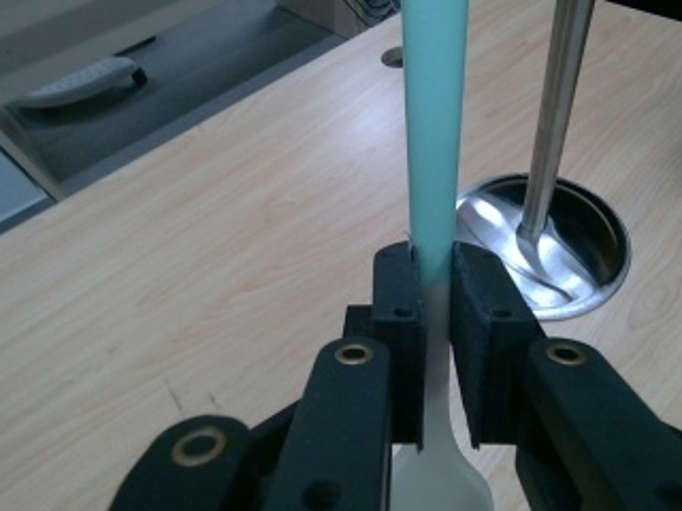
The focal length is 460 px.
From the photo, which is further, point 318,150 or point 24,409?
point 318,150

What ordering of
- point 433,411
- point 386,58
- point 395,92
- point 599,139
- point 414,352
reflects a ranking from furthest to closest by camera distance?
point 386,58 → point 395,92 → point 599,139 → point 433,411 → point 414,352

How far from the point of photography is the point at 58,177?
152.3 cm

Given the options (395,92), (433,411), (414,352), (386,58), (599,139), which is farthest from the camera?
(386,58)

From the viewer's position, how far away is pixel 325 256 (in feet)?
1.26

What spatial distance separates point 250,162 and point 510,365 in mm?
433

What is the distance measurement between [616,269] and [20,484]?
1.415 ft

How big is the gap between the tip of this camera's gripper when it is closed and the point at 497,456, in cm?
20.4

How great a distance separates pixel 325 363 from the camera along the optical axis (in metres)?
0.07

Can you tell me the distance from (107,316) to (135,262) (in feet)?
0.17

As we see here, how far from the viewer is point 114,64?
1.70 metres

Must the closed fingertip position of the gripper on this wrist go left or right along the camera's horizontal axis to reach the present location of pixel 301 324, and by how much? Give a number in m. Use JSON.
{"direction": "left", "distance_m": 0.049}

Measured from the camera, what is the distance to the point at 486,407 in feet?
0.26

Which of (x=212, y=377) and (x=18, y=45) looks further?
(x=18, y=45)

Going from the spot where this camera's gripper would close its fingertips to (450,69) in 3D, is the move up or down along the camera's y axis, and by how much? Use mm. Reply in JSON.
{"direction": "up", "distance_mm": 38}

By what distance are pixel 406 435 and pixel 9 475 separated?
35.2 centimetres

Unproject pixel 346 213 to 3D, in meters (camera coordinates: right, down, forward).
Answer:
(0.006, -0.036, 0.410)

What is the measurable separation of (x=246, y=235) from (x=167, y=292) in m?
0.08

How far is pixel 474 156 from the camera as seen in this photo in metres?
0.43

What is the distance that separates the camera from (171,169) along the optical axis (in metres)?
0.49

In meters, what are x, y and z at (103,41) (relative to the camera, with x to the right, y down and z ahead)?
(-0.620, -0.563, 1.275)

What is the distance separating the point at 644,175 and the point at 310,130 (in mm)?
322

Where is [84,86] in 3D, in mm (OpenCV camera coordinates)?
(-867, -576, 1656)

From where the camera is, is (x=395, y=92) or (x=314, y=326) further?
(x=395, y=92)

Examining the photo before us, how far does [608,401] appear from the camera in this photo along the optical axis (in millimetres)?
57

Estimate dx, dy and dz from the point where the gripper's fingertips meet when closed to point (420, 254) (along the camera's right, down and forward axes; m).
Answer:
(-0.003, -0.008, -0.012)

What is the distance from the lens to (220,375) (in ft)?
1.11
